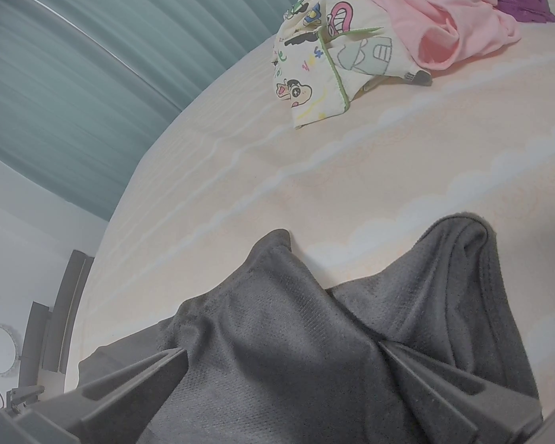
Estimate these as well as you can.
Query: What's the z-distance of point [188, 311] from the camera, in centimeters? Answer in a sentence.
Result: Measured from the camera, point [188, 311] is 12.6cm away.
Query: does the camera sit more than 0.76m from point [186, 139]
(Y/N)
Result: N
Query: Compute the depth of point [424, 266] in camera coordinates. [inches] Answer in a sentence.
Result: In camera coordinates, point [424, 266] has a depth of 2.9in.
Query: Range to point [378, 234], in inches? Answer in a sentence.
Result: The z-distance from the camera to point [378, 234] is 3.8in.
